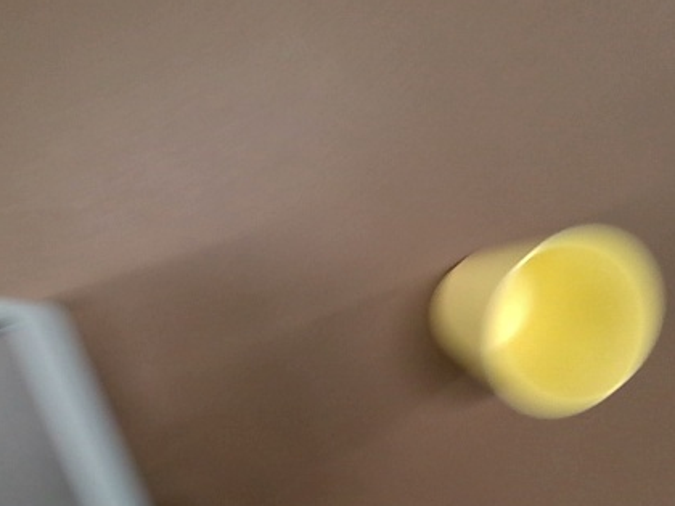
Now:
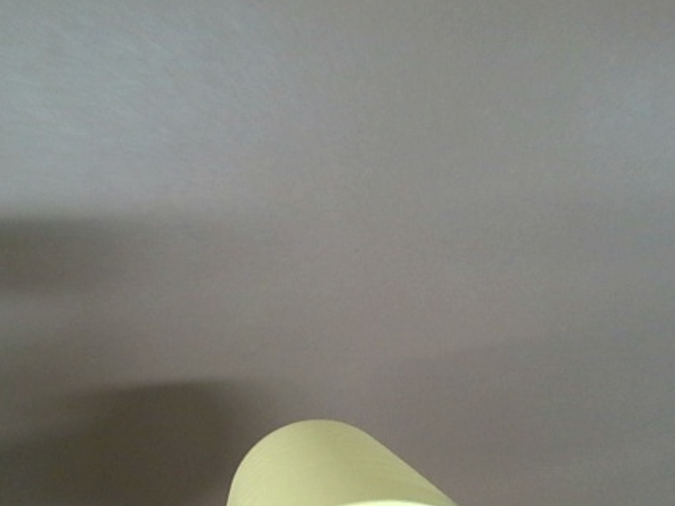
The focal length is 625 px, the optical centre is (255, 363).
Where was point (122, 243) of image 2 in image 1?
[260, 249]
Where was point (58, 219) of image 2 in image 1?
[209, 246]
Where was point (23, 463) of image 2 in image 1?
[234, 443]
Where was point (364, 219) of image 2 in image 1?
[452, 164]
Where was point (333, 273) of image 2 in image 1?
[439, 218]
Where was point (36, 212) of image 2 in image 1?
[191, 246]
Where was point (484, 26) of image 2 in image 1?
out of view
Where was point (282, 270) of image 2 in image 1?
[394, 230]
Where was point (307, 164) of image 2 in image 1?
[388, 136]
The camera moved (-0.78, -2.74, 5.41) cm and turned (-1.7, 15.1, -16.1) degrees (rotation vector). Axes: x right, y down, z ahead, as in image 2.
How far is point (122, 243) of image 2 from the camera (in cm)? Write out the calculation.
Match in image 1: (260, 249)
Lens distortion: small
With the camera's turn undone = (260, 249) rotated by (1.7, -15.1, 16.1) degrees = (129, 209)
Disparity in y = 209 − 243 = -34 px
Pixels from centre = 209 − 363 = -154 px
Depth = (focal length × move down − pixels from centre × move ahead) ÷ disparity = (625 × (-2.74) − (-154) × 5.41) ÷ (-34) = (-1712.5 − (-833.14)) ÷ (-34) = -879.36 ÷ (-34) = 25.9 cm
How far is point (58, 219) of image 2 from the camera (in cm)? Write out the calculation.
Match in image 1: (209, 246)
Lens distortion: small
With the camera's turn undone = (209, 246) rotated by (1.7, -15.1, 16.1) degrees = (77, 188)
Disparity in y = 188 − 219 = -31 px
Pixels from centre = 188 − 363 = -175 px
Depth = (focal length × move down − pixels from centre × move ahead) ÷ disparity = (625 × (-2.74) − (-175) × 5.41) ÷ (-31) = (-1712.5 − (-946.75)) ÷ (-31) = -765.75 ÷ (-31) = 24.7 cm
